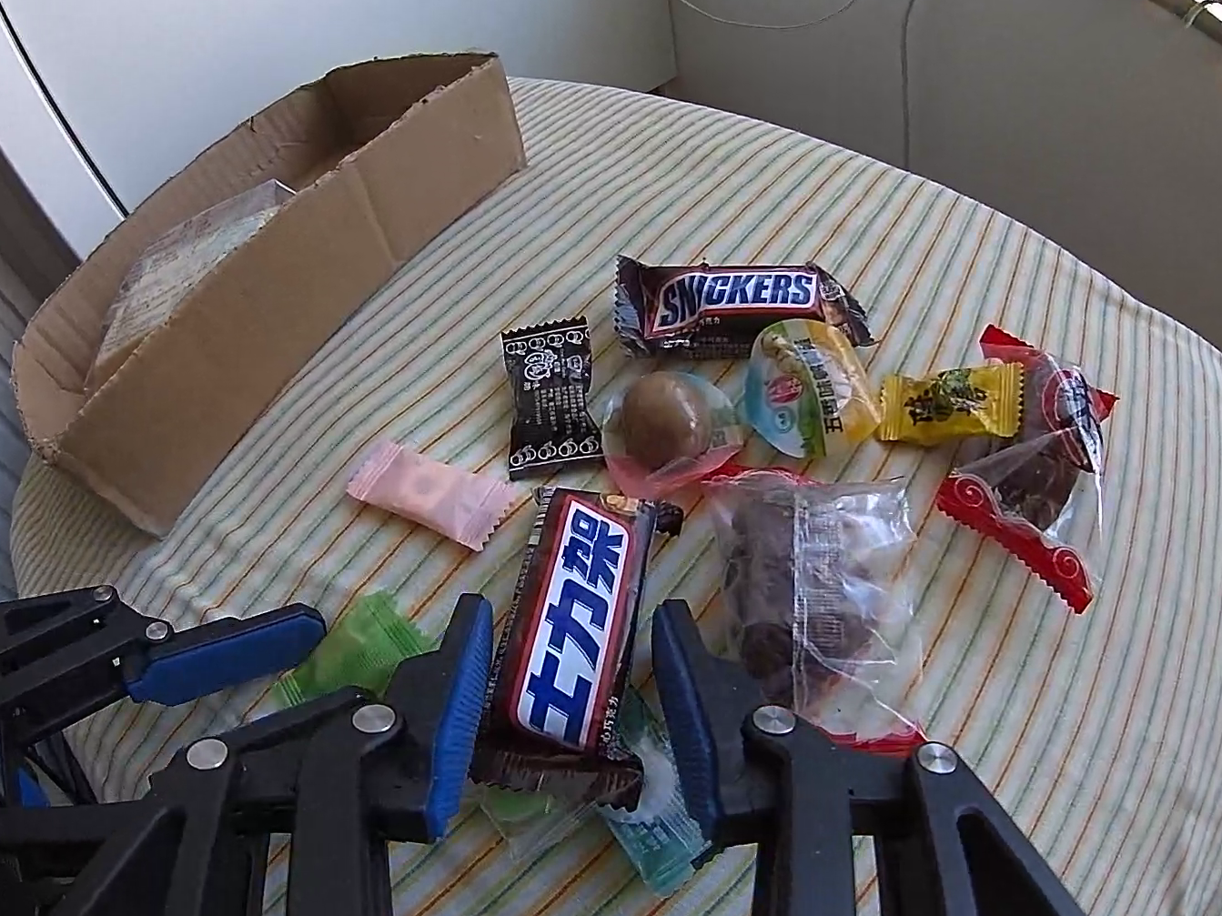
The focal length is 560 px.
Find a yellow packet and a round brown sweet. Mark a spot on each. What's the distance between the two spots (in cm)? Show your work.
Yellow packet: pixel (953, 404), depth ~ 13.0 cm
Round brown sweet: pixel (664, 420), depth ~ 14.7 cm
Difference in the image plane ~ 8.3 cm
Depth difference = 14.7 - 13.0 = 1.7 cm
Total distance = sqrt(difference in the image plane**2 + depth difference**2) = sqrt(8.3**2 + 1.7**2) = 8.5 cm
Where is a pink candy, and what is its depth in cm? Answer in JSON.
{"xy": [452, 502], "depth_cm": 15.1}
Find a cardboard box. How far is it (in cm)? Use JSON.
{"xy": [387, 149], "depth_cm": 18.0}
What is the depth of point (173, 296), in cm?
18.9
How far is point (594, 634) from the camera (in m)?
0.11
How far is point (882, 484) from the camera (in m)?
0.11
